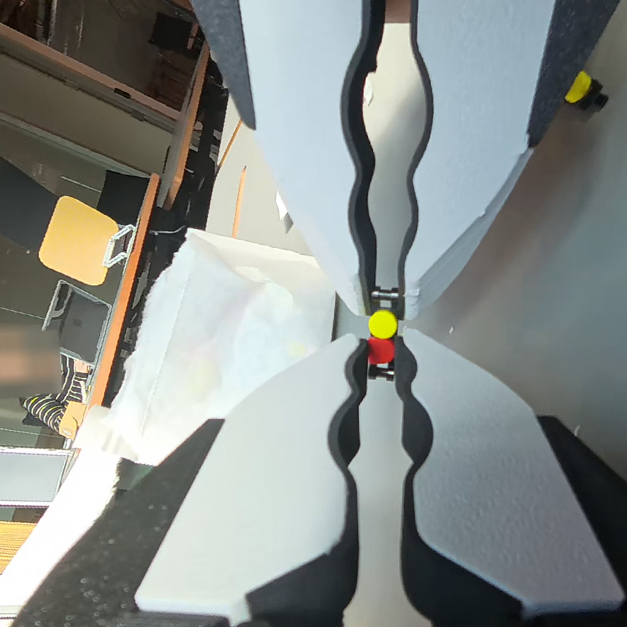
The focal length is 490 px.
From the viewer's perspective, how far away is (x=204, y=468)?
0.278ft

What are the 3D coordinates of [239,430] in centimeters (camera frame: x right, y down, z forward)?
(-1.3, 2.3, 9.3)

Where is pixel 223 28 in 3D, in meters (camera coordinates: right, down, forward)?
(-0.017, -0.058, 0.115)

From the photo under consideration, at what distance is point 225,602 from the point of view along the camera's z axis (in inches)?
2.42

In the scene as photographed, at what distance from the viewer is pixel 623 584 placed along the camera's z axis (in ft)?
0.183

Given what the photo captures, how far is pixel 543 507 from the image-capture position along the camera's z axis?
68mm

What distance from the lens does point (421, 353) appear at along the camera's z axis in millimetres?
112

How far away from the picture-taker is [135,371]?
22.7cm

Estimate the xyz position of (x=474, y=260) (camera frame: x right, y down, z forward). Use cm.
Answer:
(6.0, -1.7, 17.6)

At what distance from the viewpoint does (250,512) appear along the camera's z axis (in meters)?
0.075

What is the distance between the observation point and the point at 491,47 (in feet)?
0.333

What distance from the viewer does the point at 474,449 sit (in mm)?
82
